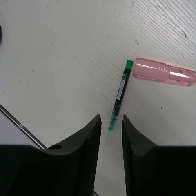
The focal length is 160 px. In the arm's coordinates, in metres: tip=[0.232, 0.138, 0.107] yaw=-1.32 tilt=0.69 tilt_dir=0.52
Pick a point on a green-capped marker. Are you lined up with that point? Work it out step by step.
Green-capped marker: at (119, 92)
Going straight down, the gripper lands at: (127, 97)
Offset right in the picture ≈ -0.011 m
Offset up in the picture ≈ 0.009 m
Picture right, in the arm's axes = (cos(yaw), sin(yaw)) = (cos(-1.32), sin(-1.32)) = (0.248, -0.969)
Picture up, in the arm's axes = (-sin(yaw), cos(yaw)) = (0.969, 0.248)
Move = offset right · picture right + offset up · picture up = -0.011 · (0.248, -0.969) + 0.009 · (0.969, 0.248) = (0.006, 0.013) m
Goal = tip + move = (0.232, 0.138) + (0.006, 0.013) = (0.238, 0.151) m
Distance to move = √(0.006² + 0.013²) = 0.014 m
Lined up (within 0.02 m)? 0.014 < 0.02, so yes
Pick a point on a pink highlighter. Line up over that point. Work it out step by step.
Pink highlighter: at (165, 76)
Going straight down, the gripper lands at: (127, 97)
Offset right in the picture ≈ 0.051 m
Offset up in the picture ≈ 0.033 m
Picture right, in the arm's axes = (cos(yaw), sin(yaw)) = (cos(-1.32), sin(-1.32)) = (0.248, -0.969)
Picture up, in the arm's axes = (-sin(yaw), cos(yaw)) = (0.969, 0.248)
Move = offset right · picture right + offset up · picture up = 0.051 · (0.248, -0.969) + 0.033 · (0.969, 0.248) = (0.045, -0.041) m
Goal = tip + move = (0.232, 0.138) + (0.045, -0.041) = (0.277, 0.097) m
Distance to move = √(0.045² + (-0.041)²) = 0.061 m
Already lined up (within 0.02 m)? 0.061 ≥ 0.02, so no
